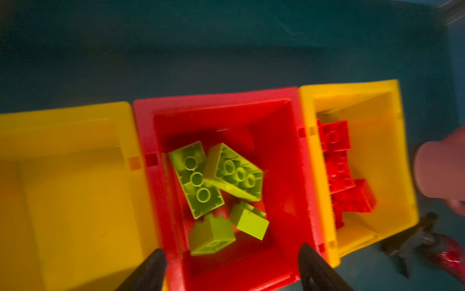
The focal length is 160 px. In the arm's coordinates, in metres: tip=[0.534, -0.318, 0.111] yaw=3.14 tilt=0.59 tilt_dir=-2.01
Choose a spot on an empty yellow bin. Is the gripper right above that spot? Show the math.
Empty yellow bin: pixel (63, 176)
Where the gripper would land: (211, 218)
Gap right in the image ~ -0.131 m
Gap up in the image ~ 0.037 m
Image right, in the arm's axes = (cos(yaw), sin(yaw)) = (cos(3.14), sin(3.14)) = (-1.000, 0.002)
Image up, in the arm's axes = (-sin(yaw), cos(yaw)) = (-0.002, -1.000)
Move = gap right * image right + gap up * image up = -0.131 * (-1.000, 0.002) + 0.037 * (-0.002, -1.000) = (0.131, -0.037) m
New position = tip + move = (0.534, -0.318) + (0.131, -0.037) = (0.665, -0.355) m
Length of the move = sqrt(0.131**2 + (-0.037)**2) = 0.136 m
Lined up (within 0.02 m)? 0.136 >= 0.02, so no
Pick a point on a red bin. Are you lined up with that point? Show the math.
Red bin: pixel (276, 151)
Where the gripper would land: (211, 218)
Gap right in the image ~ 0.062 m
Gap up in the image ~ 0.057 m
Image right, in the arm's axes = (cos(yaw), sin(yaw)) = (cos(3.14), sin(3.14)) = (-1.000, 0.002)
Image up, in the arm's axes = (-sin(yaw), cos(yaw)) = (-0.002, -1.000)
Move = gap right * image right + gap up * image up = 0.062 * (-1.000, 0.002) + 0.057 * (-0.002, -1.000) = (-0.062, -0.057) m
New position = tip + move = (0.534, -0.318) + (-0.062, -0.057) = (0.472, -0.375) m
Length of the move = sqrt((-0.062)**2 + (-0.057)**2) = 0.084 m
Lined up (within 0.02 m)? 0.084 >= 0.02, so no
